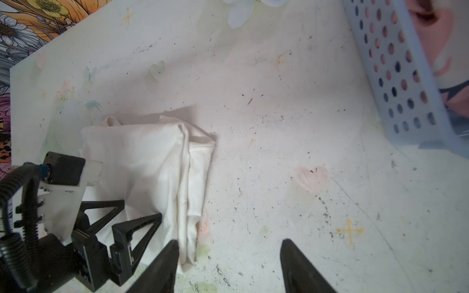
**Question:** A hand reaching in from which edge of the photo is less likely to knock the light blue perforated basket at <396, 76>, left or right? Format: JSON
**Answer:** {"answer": "left"}

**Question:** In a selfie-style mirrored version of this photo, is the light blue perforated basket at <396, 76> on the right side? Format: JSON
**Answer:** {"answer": "no"}

